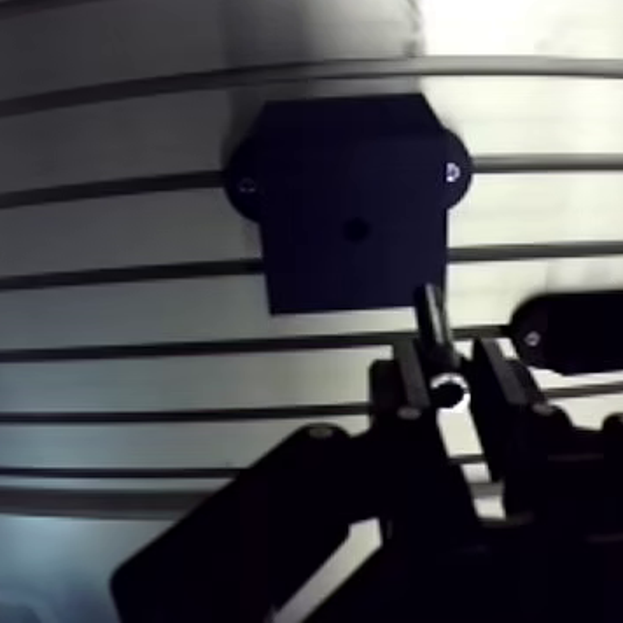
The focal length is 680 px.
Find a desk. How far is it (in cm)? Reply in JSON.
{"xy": [27, 298], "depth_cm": 35.8}
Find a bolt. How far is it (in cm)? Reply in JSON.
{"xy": [433, 324], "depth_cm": 18.8}
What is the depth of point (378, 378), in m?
0.17
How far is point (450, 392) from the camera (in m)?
0.16
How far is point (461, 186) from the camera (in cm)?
31.7
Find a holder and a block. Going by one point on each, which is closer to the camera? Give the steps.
Holder: at (590, 329), depth ≈ 35.1 cm
Block: at (350, 202), depth ≈ 25.6 cm
Depths: 25.6 < 35.1
Answer: block
